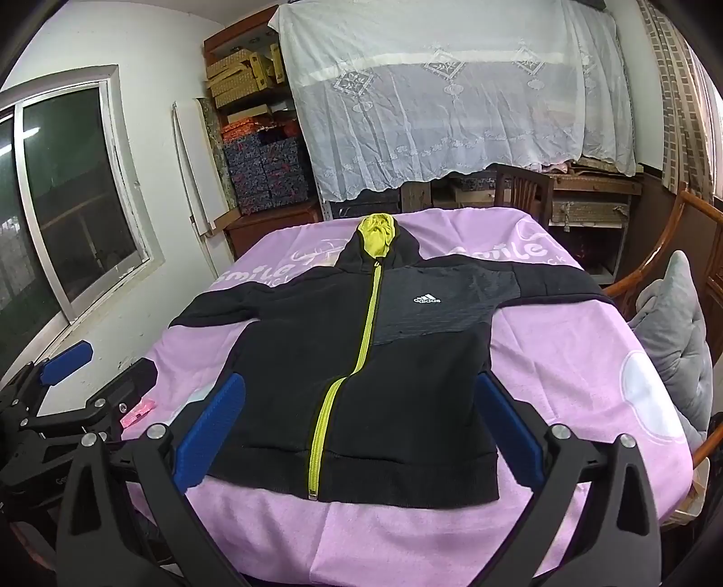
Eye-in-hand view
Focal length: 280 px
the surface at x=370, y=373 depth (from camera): 31 centimeters
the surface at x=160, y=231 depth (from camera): 115 centimeters
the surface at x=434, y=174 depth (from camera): 123 centimeters
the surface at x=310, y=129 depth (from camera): 118 centimeters
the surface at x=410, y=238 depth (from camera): 65 centimeters
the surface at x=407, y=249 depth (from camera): 59 centimeters
